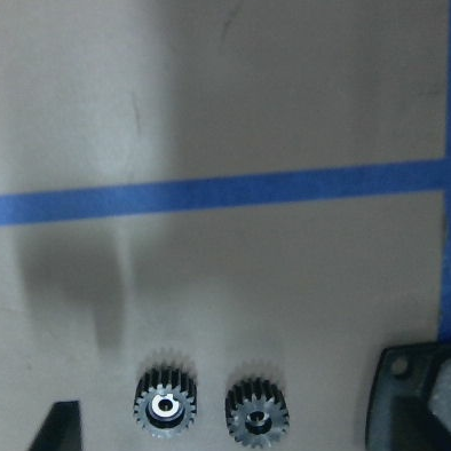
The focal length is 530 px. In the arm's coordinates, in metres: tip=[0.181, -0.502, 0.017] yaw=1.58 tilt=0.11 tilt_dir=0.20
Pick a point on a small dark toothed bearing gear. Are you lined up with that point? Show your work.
Small dark toothed bearing gear: pixel (164, 408)
Where the gripper would land: (226, 368)
Gap right in the picture ~ -0.022 m
Gap up in the picture ~ -0.013 m
Picture right, in the arm's axes = (cos(yaw), sin(yaw)) = (cos(1.58), sin(1.58)) = (-0.009, 1.000)
Picture up, in the arm's axes = (-sin(yaw), cos(yaw)) = (-1.000, -0.009)
Move = gap right * picture right + gap up * picture up = -0.022 * (-0.009, 1.000) + (-0.013) * (-1.000, -0.009) = (0.013, -0.022) m
Target = tip + move = (0.181, -0.502) + (0.013, -0.022) = (0.194, -0.524) m
Length of the move = sqrt(0.013**2 + (-0.022)**2) = 0.026 m
Lined up (within 0.02 m)? 0.026 >= 0.02, so no
